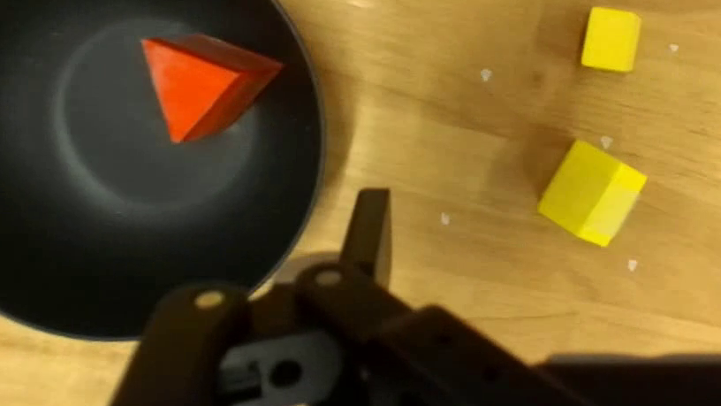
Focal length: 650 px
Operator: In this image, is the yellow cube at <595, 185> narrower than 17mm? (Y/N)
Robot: N.
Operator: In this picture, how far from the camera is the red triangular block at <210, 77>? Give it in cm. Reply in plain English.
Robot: In this image, the depth of the red triangular block at <210, 77> is roughly 26.6cm.
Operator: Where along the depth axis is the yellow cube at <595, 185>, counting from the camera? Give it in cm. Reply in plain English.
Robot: In this image, the depth of the yellow cube at <595, 185> is roughly 30.2cm.
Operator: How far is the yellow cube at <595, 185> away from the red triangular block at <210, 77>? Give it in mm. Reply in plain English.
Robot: The distance separating the yellow cube at <595, 185> and the red triangular block at <210, 77> is roughly 176mm.
